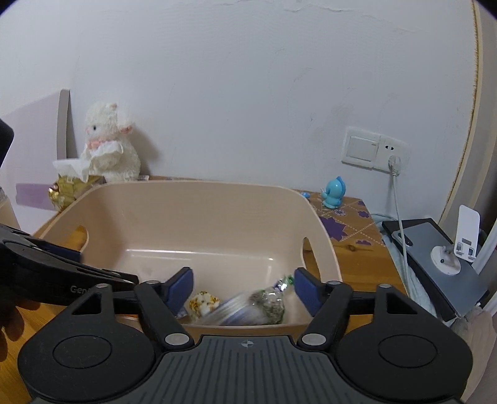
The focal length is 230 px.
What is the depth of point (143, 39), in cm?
39.3
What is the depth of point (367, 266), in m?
0.349
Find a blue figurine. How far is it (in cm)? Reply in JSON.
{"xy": [334, 194], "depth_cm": 48.0}
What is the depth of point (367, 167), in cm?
51.5
